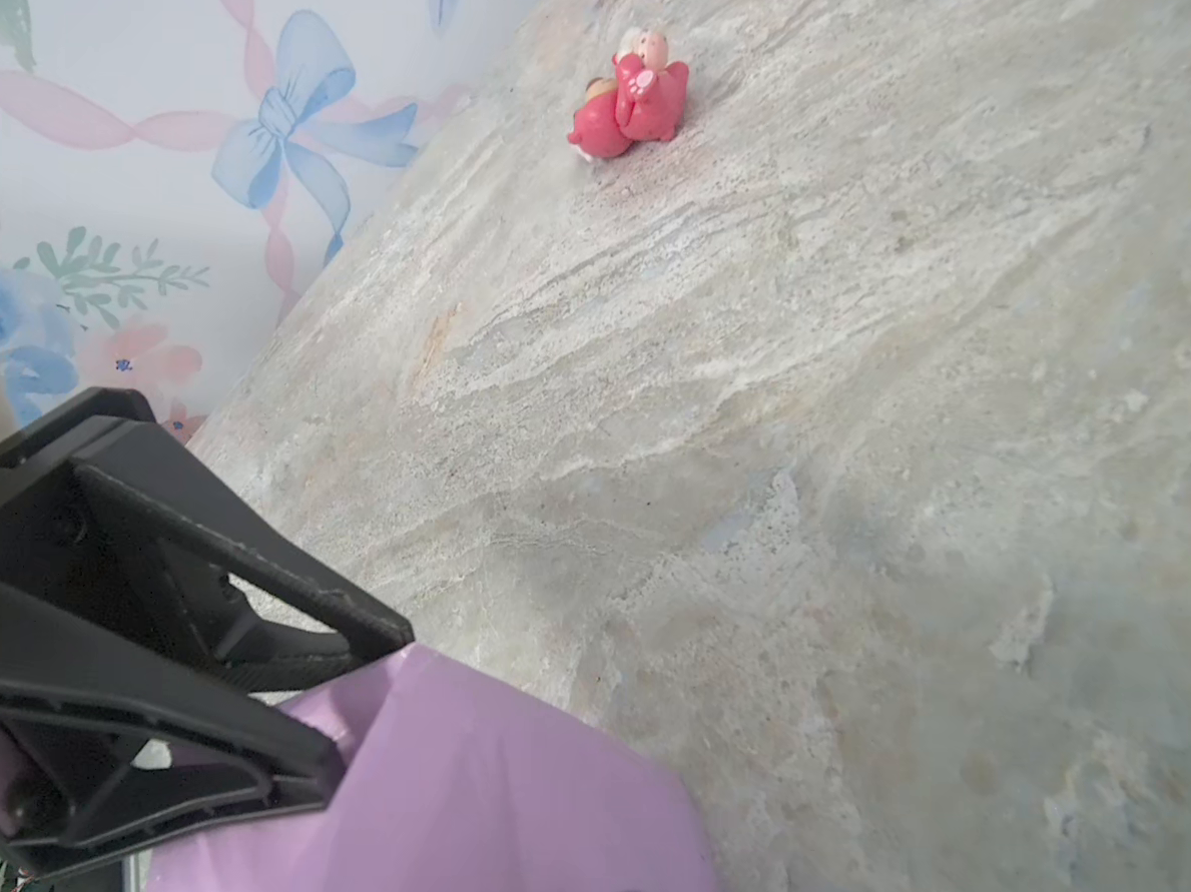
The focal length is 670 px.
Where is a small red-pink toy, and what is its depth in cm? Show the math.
Location: (630, 111)
Edge pixels: (593, 80), (679, 123)
Size in pixels = √((679 - 593)² + (123 - 80)²) = 96 px
Physical size ≈ 4.7 cm
Depth = focal length · physical size / size in pixels = 670 · 4.7 / 96 = 32.8 cm
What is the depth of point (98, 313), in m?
0.56
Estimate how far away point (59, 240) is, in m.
0.52
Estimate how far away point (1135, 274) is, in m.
0.19
